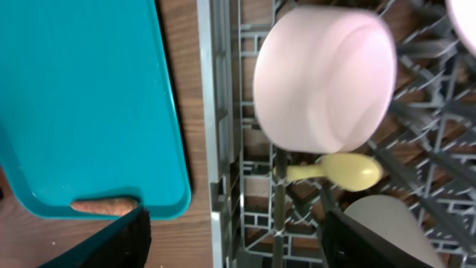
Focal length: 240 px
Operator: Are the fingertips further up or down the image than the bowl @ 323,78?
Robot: down
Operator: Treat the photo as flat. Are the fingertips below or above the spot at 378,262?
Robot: above
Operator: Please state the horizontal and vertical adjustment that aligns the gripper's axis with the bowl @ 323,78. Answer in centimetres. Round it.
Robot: right by 5 centimetres and up by 4 centimetres
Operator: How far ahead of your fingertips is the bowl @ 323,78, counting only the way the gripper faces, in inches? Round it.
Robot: 3 inches
